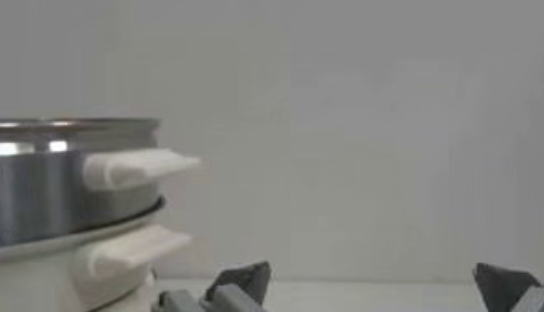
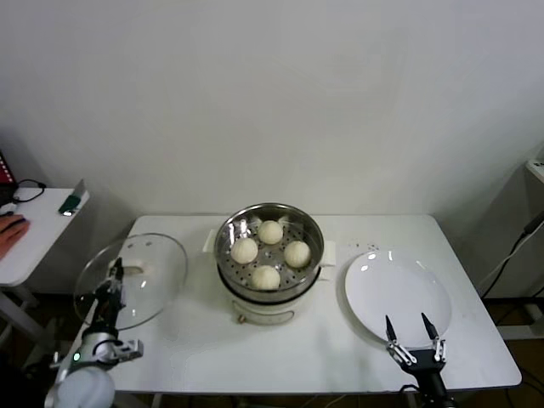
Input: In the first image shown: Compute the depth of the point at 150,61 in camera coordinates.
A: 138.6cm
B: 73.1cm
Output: B
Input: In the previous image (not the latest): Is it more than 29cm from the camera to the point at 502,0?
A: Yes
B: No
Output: A
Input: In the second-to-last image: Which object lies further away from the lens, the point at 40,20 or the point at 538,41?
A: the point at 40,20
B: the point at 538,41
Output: A
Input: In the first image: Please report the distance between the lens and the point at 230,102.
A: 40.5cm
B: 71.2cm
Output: B
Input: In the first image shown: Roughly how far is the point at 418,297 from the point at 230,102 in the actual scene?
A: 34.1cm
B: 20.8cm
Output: A
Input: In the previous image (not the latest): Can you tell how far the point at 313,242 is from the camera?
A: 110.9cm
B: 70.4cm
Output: B
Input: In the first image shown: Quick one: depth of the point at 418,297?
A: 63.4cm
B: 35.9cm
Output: A
